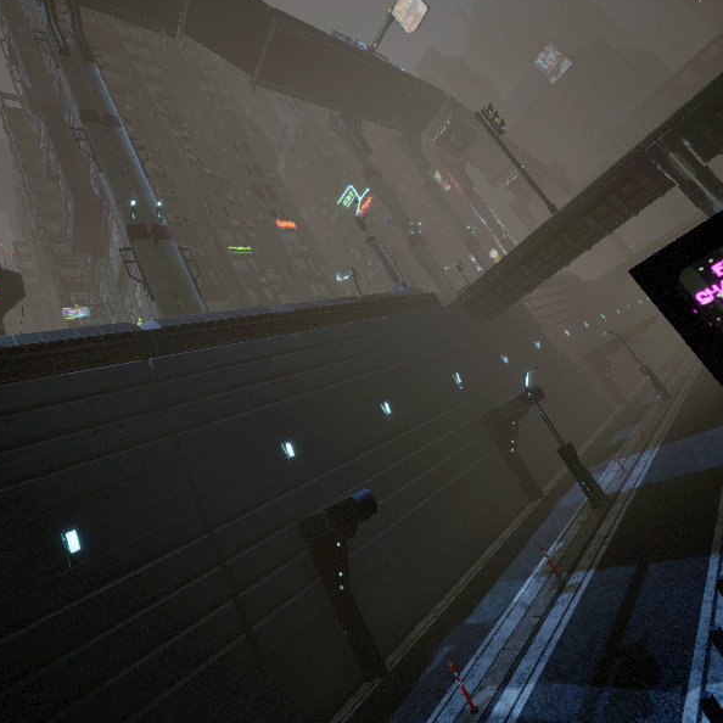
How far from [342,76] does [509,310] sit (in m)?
27.7

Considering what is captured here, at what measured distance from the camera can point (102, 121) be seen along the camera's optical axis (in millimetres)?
23670

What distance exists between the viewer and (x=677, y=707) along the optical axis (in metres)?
6.31

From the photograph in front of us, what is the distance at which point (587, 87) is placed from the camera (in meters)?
67.4

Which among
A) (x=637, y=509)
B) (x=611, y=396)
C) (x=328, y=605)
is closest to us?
(x=328, y=605)

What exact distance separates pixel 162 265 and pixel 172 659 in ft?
56.5

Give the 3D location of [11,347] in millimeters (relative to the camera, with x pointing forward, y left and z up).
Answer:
(11268, 10348, 425)

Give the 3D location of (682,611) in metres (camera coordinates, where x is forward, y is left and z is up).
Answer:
(8.12, -6.45, -5.03)

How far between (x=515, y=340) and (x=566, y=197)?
46.1 metres

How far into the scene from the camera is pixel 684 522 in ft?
36.6

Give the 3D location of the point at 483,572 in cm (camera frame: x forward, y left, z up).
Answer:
(1499, -460, -795)

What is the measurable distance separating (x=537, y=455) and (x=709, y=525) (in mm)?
12706

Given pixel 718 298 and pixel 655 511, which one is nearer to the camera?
pixel 718 298

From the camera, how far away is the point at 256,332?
16.6 m

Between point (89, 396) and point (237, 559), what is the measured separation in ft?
21.6

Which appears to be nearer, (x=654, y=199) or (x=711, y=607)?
(x=711, y=607)

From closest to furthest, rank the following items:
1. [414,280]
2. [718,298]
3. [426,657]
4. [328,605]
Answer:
[718,298] < [426,657] < [328,605] < [414,280]

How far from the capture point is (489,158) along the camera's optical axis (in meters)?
54.3

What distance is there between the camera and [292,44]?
31.9 metres

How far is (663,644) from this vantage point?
7581 mm

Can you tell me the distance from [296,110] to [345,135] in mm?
12983

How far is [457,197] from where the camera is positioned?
67.9 meters

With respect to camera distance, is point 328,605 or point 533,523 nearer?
point 328,605
